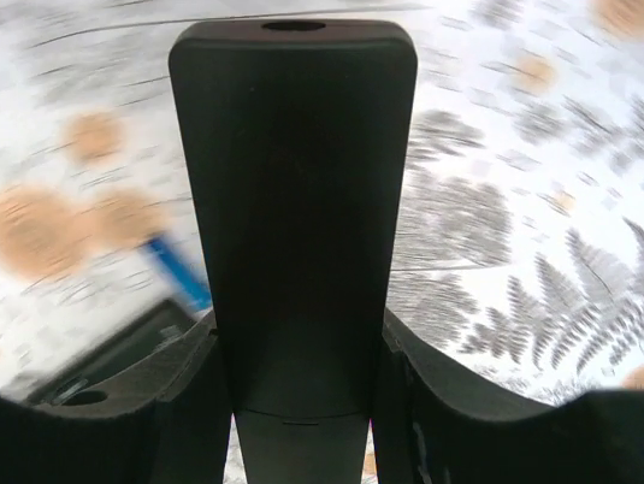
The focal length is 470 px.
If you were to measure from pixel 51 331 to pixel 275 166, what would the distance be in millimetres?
206

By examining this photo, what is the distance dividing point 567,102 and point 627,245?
91 mm

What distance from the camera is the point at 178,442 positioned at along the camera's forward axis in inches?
3.07

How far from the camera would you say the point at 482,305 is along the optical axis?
0.259 m

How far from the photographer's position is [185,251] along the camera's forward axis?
221 millimetres

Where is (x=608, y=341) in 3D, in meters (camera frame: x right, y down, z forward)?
(0.170, 0.059, 0.283)

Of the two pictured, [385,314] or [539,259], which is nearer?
[385,314]

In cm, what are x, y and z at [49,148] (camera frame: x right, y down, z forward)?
(-11.3, -3.9, 19.3)

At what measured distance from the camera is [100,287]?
224 millimetres

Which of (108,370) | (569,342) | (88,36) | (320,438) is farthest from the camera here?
(569,342)

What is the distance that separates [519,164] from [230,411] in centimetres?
17.4

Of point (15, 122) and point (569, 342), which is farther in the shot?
point (569, 342)

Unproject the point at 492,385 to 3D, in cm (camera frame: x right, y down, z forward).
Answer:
(3.0, 2.5, 8.3)

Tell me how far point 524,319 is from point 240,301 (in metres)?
0.214

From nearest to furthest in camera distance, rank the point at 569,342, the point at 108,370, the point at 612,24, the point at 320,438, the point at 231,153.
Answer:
the point at 231,153, the point at 320,438, the point at 612,24, the point at 108,370, the point at 569,342

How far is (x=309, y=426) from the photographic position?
0.414ft

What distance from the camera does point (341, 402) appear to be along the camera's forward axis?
12.0 cm

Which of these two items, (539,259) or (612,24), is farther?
(539,259)

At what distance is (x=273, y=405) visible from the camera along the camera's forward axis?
12.0cm

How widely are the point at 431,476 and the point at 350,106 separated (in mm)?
59

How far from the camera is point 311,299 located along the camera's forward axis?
0.099 meters

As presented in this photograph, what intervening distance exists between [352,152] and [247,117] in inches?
0.70

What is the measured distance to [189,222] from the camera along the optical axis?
8.48 inches
